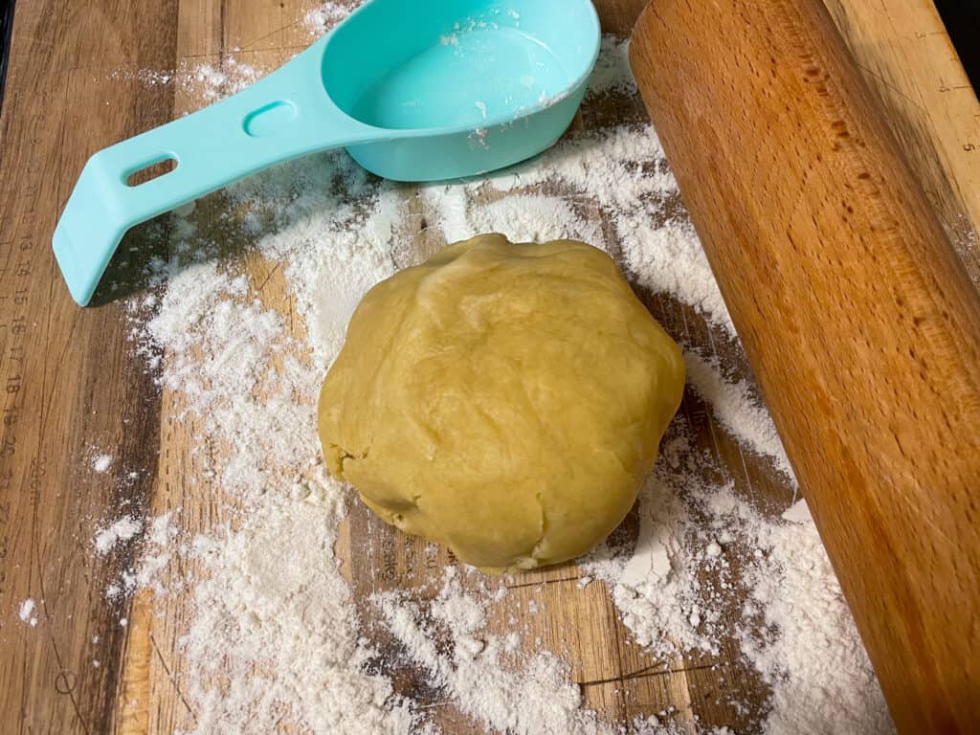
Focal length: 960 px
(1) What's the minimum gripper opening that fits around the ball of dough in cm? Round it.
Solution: 11
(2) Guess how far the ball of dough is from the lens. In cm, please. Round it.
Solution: 28
